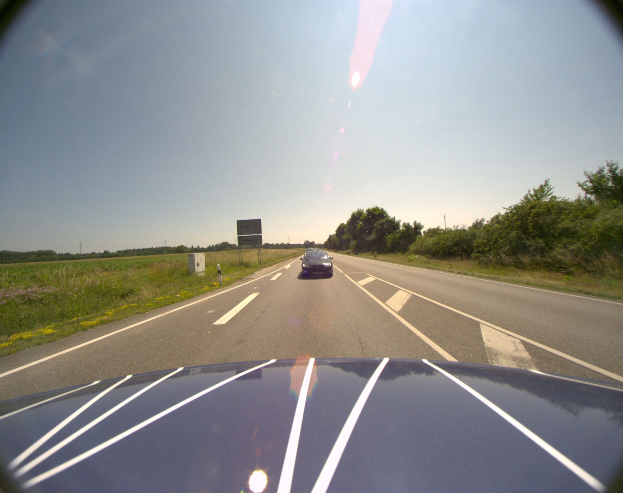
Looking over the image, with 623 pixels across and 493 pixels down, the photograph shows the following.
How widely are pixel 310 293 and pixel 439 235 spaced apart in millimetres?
19224

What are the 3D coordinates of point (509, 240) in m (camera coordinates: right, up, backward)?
(12.10, 0.50, -13.44)

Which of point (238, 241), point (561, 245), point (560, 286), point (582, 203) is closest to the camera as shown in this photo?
point (560, 286)

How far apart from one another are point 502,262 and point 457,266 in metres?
2.51

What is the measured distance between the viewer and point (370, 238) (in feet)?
136

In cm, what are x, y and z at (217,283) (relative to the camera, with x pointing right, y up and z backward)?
(-494, -179, -1140)

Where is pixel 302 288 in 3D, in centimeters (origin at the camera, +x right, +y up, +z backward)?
(-45, -165, -910)

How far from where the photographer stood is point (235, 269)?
16.5 meters

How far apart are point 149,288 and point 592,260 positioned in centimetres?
2072

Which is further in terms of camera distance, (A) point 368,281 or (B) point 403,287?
(A) point 368,281

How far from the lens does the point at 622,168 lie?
12.7 metres

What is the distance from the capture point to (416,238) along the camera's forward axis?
101 ft

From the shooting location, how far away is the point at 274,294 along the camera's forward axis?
322 inches

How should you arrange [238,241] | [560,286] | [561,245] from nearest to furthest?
[560,286]
[561,245]
[238,241]

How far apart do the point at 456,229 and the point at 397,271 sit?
1125 cm

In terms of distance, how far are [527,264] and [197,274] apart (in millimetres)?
16945

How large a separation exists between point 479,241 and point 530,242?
3.95 metres

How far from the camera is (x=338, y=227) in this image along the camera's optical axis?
3108 inches

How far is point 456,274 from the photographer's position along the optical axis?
466 inches

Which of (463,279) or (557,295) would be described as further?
(463,279)

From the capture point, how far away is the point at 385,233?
38.6 m

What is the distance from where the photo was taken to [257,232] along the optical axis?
20.3 meters

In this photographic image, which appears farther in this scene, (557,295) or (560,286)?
(560,286)
